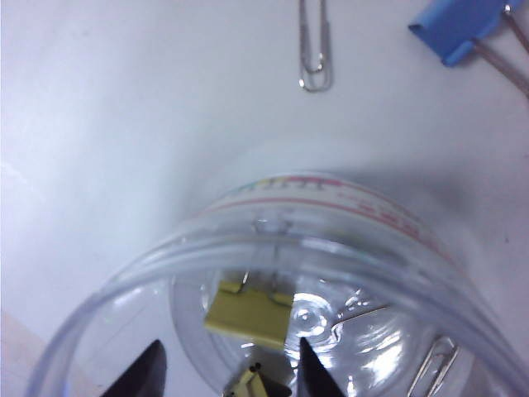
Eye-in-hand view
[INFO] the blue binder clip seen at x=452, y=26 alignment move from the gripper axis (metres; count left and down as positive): -0.054, -0.069
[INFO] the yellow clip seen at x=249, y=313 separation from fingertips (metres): 0.017
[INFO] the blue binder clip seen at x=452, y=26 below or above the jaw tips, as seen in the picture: above
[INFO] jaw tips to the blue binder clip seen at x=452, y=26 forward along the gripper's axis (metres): 0.042
